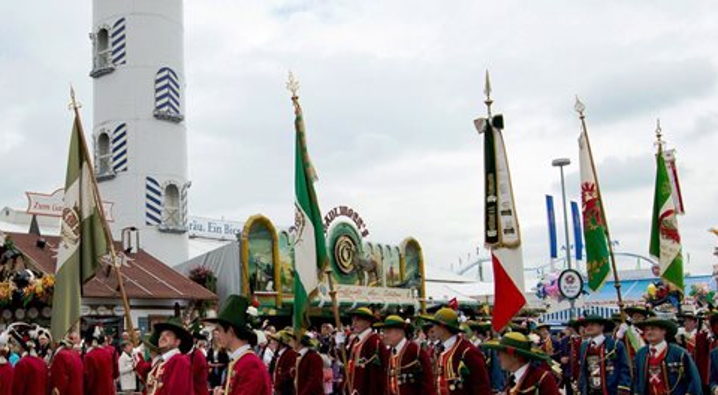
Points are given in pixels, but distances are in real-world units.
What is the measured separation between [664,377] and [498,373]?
10.0 ft

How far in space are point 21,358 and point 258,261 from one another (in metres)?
23.7

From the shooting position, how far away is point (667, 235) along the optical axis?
781 inches

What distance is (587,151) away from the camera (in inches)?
751

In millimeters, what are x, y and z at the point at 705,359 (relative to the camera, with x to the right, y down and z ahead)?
(4271, 2066, 12547)

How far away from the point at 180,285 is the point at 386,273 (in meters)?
10.4

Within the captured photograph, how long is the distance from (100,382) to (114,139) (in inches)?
1186

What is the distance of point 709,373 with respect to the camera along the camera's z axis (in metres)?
11.8

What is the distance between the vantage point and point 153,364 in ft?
31.3

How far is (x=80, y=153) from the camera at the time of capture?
45.6 feet

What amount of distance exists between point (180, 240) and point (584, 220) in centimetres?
2526

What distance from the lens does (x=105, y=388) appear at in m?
11.6

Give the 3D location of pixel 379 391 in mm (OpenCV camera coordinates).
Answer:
(178, 2197, 10524)

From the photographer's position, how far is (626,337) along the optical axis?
12007mm

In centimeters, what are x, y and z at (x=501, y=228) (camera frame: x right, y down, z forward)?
(205, 46, 1434)

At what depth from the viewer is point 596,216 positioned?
1869 cm

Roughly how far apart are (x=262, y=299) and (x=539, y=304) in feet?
37.3

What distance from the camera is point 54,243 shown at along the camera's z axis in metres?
31.7
